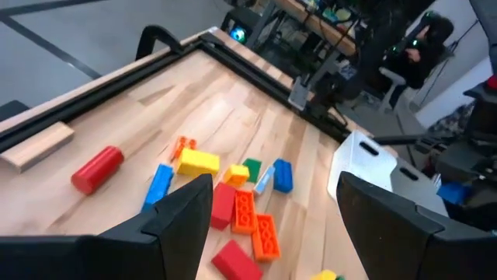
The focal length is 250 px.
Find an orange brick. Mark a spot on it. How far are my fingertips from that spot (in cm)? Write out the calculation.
Where the fingertips would meet: at (274, 186), depth ~ 11.0 cm
Orange brick: at (265, 244), depth ~ 36.1 cm
Ahead = object depth - fingertip depth = 36.1 - 11.0 = 25.1 cm
Right of the fingertips ~ 1.0 cm
Down from the fingertips ~ 12.7 cm
Straight-line distance = sqrt(ahead**2 + right**2 + down**2) = sqrt(25.1**2 + 1.0**2 + 12.7**2) = 28.1 cm
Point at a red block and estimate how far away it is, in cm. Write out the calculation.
Location: (223, 201)
Edge pixels: (219, 229), (225, 184)
Size in the image = sqrt((225 - 219)**2 + (229 - 184)**2) = 45 px
Physical size ~ 6.6 cm
Depth = focal length * physical size / size in the image = 250 * 6.6 / 45 = 36.7 cm
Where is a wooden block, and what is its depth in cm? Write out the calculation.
Location: (28, 152)
Edge pixels: (33, 136), (44, 157)
Size in the image = sqrt((44 - 33)**2 + (157 - 136)**2) = 24 px
Physical size ~ 2.9 cm
Depth = focal length * physical size / size in the image = 250 * 2.9 / 24 = 30.2 cm
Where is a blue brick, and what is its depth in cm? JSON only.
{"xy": [283, 180], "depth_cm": 47.5}
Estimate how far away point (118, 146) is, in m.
0.38
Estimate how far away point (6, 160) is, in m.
0.28
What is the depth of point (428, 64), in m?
2.02
